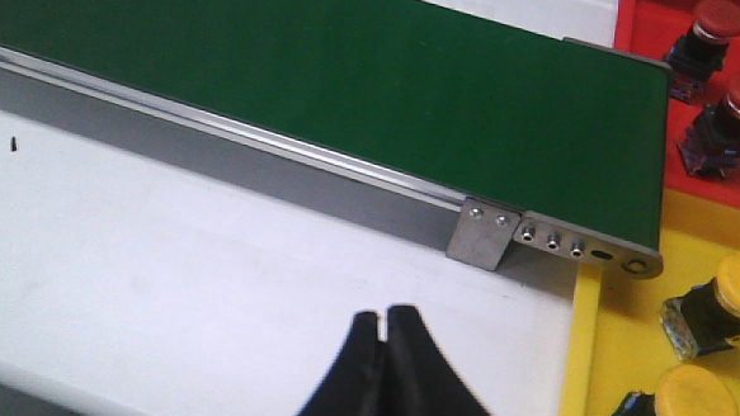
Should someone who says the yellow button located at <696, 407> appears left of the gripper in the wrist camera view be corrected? yes
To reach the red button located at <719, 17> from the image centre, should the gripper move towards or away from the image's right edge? towards
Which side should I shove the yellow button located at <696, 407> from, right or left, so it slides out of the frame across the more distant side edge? right
